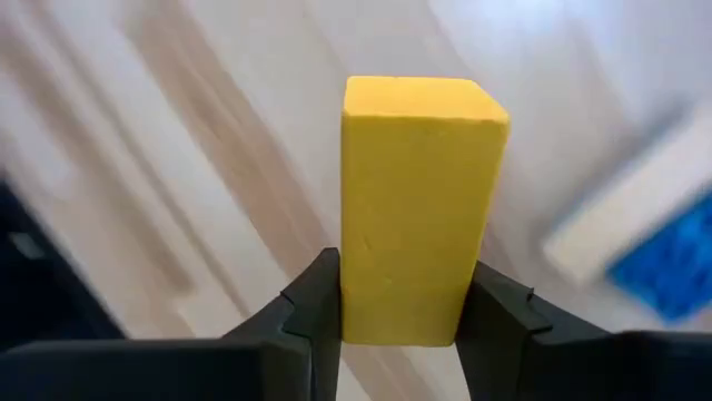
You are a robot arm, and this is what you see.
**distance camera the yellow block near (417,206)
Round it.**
~7 centimetres.

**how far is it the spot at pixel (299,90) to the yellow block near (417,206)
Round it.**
~12 centimetres.

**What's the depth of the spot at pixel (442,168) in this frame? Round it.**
~7 centimetres.

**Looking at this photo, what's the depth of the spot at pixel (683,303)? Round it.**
~13 centimetres.

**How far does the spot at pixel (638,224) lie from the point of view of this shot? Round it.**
~14 centimetres.

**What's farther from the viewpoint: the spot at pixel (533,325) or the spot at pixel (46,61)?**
The spot at pixel (46,61).

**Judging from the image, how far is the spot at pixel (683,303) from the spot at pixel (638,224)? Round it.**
~3 centimetres.

